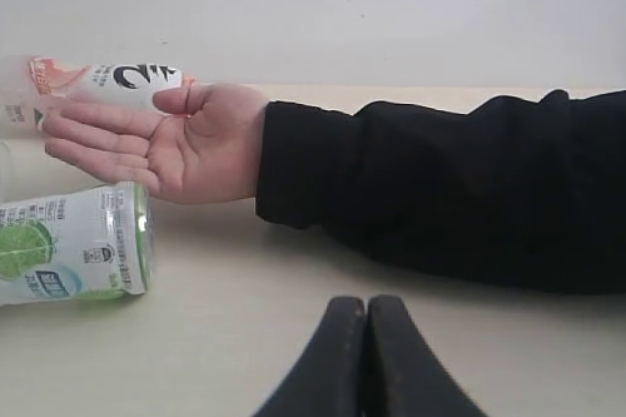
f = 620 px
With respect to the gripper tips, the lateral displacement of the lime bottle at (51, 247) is 7 inches left.
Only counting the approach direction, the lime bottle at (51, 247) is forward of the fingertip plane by 8 inches.
